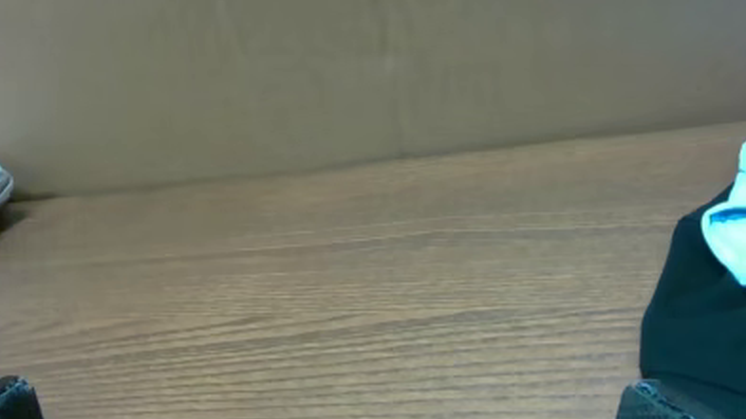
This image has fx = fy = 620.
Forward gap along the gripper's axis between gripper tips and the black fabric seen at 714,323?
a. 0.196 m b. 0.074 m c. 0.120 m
a
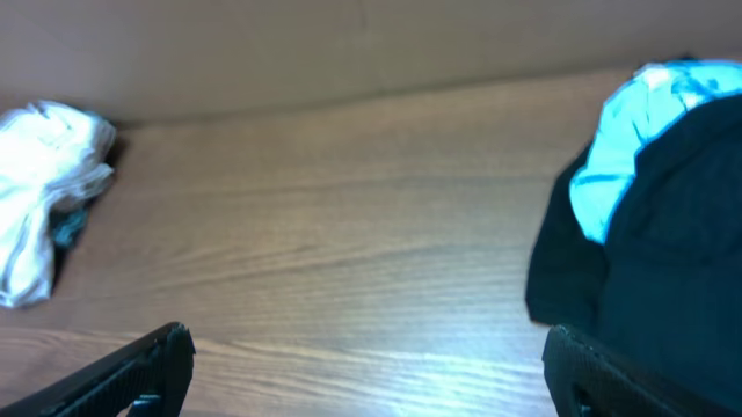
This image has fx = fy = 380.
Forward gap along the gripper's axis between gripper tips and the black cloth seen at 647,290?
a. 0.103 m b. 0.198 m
b
